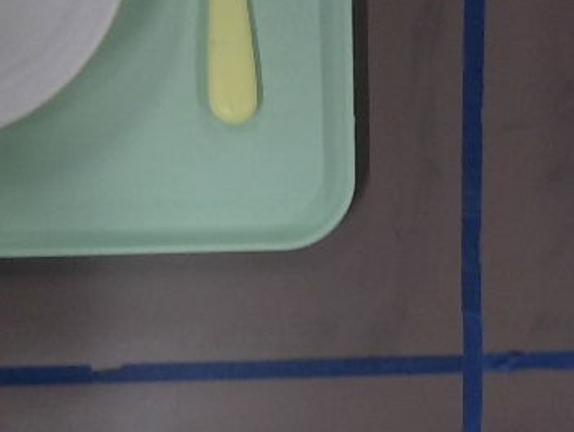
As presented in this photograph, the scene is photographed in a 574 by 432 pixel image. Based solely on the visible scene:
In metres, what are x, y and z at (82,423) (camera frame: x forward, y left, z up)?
(0.391, 0.101, -0.103)

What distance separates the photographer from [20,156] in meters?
0.372

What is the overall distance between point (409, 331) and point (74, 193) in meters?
0.174

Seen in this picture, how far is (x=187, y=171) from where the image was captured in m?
0.368

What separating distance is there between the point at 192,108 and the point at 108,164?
0.155 ft

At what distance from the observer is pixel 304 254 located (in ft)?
1.218

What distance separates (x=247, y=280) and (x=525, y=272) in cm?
13.7

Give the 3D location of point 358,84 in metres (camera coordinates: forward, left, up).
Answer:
(0.359, -0.034, 0.062)

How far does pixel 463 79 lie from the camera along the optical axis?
354mm

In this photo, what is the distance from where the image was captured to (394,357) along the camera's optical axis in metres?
0.375

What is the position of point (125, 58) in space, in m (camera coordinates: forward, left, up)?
(0.362, 0.073, 0.072)

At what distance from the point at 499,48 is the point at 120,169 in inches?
7.36

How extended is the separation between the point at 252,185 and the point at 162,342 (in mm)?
90

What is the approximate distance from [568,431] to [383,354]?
10.5cm

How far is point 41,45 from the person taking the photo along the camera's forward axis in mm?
362

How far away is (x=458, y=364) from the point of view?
373 millimetres

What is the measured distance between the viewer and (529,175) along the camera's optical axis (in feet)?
1.173

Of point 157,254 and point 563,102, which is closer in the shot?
point 563,102

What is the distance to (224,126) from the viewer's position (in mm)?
364
